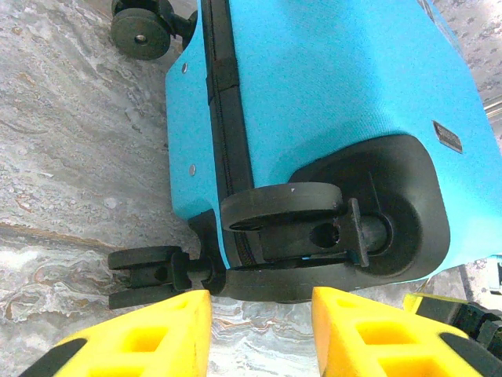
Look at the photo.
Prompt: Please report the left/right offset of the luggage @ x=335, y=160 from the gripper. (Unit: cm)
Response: Right 4.1 centimeters.

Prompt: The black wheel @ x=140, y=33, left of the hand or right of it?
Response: Left.

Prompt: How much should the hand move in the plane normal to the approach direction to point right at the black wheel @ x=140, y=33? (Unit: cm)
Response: Left 11.9 centimeters, up 8.0 centimeters.

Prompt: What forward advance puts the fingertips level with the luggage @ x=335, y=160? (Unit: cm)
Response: Approx. 8.8 centimeters.

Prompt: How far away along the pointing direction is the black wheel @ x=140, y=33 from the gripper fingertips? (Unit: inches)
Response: Approx. 10.7 inches.

